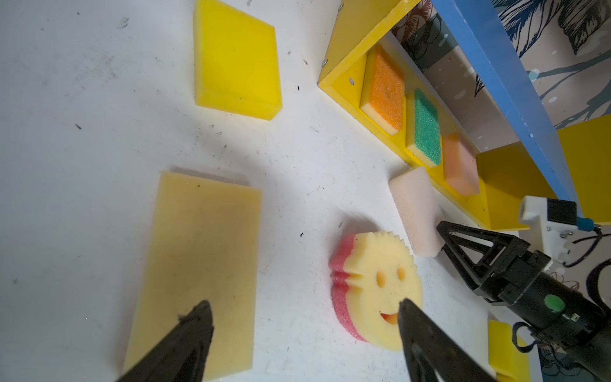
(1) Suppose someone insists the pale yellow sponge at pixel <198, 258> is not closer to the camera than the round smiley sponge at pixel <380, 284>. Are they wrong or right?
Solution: Wrong
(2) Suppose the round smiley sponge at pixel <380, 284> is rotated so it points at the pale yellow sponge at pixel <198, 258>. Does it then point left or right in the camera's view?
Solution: Left
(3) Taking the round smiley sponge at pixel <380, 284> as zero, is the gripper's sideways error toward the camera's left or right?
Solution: Left
